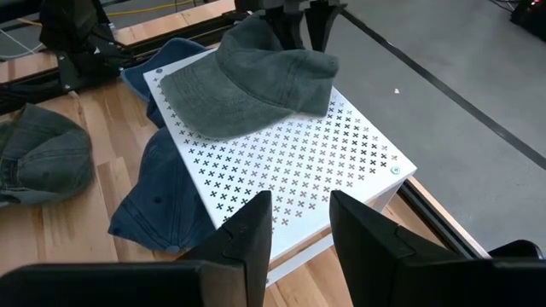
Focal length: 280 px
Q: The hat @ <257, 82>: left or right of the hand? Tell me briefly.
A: Going by the photo, left.
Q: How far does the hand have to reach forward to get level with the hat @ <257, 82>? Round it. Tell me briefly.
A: 9 inches more.
